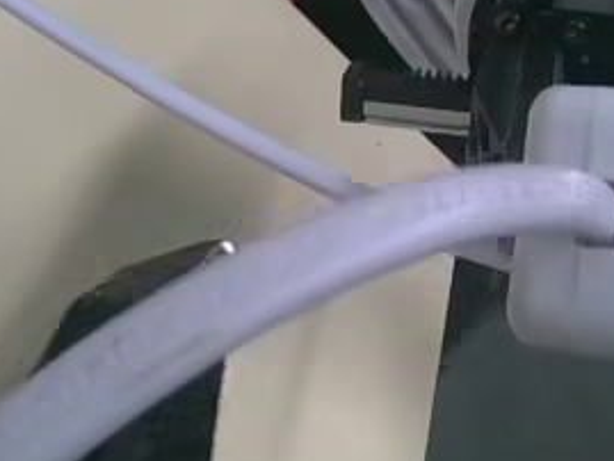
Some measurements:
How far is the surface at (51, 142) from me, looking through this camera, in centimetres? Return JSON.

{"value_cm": 32.6}

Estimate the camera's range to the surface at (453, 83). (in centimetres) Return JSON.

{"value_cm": 19.7}

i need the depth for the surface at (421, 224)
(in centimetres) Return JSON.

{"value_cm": 6.5}

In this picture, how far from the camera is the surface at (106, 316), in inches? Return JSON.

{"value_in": 3.2}

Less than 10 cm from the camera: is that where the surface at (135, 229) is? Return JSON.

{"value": false}

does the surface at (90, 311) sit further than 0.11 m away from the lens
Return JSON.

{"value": false}

